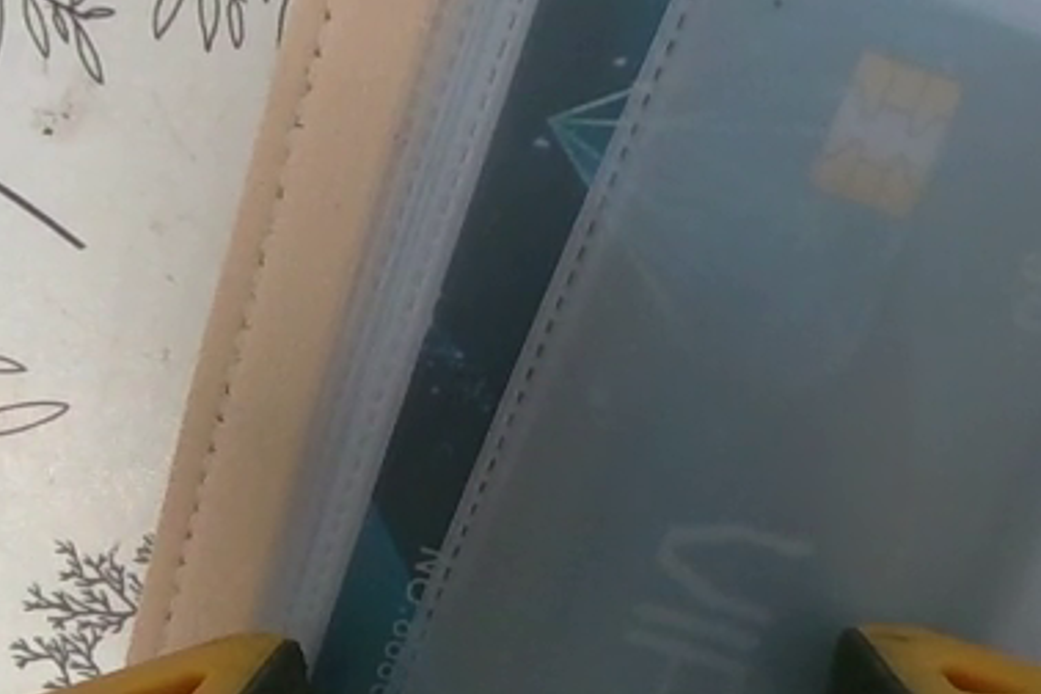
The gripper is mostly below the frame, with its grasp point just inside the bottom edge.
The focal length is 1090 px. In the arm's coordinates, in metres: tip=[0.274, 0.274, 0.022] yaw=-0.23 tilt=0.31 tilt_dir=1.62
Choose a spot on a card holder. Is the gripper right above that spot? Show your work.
Card holder: pixel (274, 183)
Spot straight below the gripper: (571, 685)
Error right in the picture ≈ -0.026 m
Error up in the picture ≈ 0.043 m
Picture right, in the arm's axes = (cos(yaw), sin(yaw)) = (cos(-0.23), sin(-0.23)) = (0.974, -0.228)
Picture up, in the arm's axes = (-sin(yaw), cos(yaw)) = (0.228, 0.974)
Move = error right · picture right + error up · picture up = -0.026 · (0.974, -0.228) + 0.043 · (0.228, 0.974) = (-0.016, 0.048) m
Goal = tip + move = (0.274, 0.274) + (-0.016, 0.048) = (0.258, 0.322) m
Distance to move = √((-0.016)² + 0.048²) = 0.051 m
Lined up (within 0.02 m)? 0.051 ≥ 0.02, so no
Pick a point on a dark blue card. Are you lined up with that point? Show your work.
Dark blue card: pixel (508, 320)
Spot straight below the gripper: (571, 685)
Error right in the picture ≈ -0.005 m
Error up in the picture ≈ 0.033 m
Picture right, in the arm's axes = (cos(yaw), sin(yaw)) = (cos(-0.23), sin(-0.23)) = (0.974, -0.228)
Picture up, in the arm's axes = (-sin(yaw), cos(yaw)) = (0.228, 0.974)
Move = error right · picture right + error up · picture up = -0.005 · (0.974, -0.228) + 0.033 · (0.228, 0.974) = (0.003, 0.033) m
Goal = tip + move = (0.274, 0.274) + (0.003, 0.033) = (0.277, 0.307) m
Distance to move = √(0.003² + 0.033²) = 0.033 m
Lined up (within 0.02 m)? 0.033 ≥ 0.02, so no
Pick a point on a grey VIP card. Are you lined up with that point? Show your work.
Grey VIP card: pixel (893, 348)
Spot straight below the gripper: (571, 685)
Error right in the picture ≈ 0.026 m
Error up in the picture ≈ 0.031 m
Picture right, in the arm's axes = (cos(yaw), sin(yaw)) = (cos(-0.23), sin(-0.23)) = (0.974, -0.228)
Picture up, in the arm's axes = (-sin(yaw), cos(yaw)) = (0.228, 0.974)
Move = error right · picture right + error up · picture up = 0.026 · (0.974, -0.228) + 0.031 · (0.228, 0.974) = (0.032, 0.024) m
Goal = tip + move = (0.274, 0.274) + (0.032, 0.024) = (0.306, 0.298) m
Distance to move = √(0.032² + 0.024²) = 0.040 m
Lined up (within 0.02 m)? 0.040 ≥ 0.02, so no
